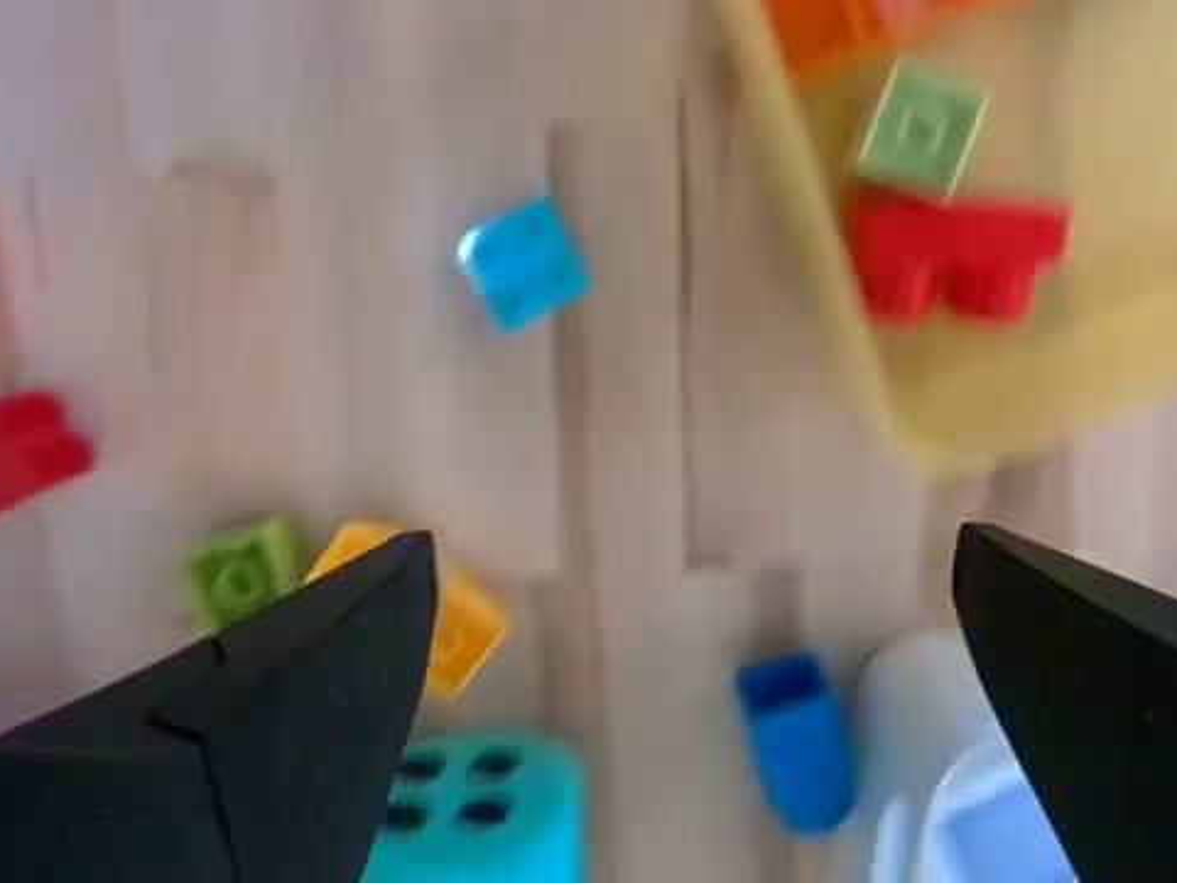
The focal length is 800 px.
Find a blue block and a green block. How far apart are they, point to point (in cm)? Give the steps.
Blue block: at (521, 258), depth ≈ 24.9 cm
Green block: at (923, 131), depth ≈ 24.7 cm
Gap across the image ≈ 13.1 cm
Depth gap = 24.9 - 24.7 = 0.2 cm
Distance = √(gap across the image² + depth gap²) = √(13.1² + 0.2²) = 13.1 cm
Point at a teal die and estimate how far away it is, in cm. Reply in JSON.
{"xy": [481, 825], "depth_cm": 25.2}
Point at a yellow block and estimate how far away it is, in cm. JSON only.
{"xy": [472, 616], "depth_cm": 26.8}
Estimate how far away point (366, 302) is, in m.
0.268
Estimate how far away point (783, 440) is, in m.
0.286
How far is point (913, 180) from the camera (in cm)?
24.5
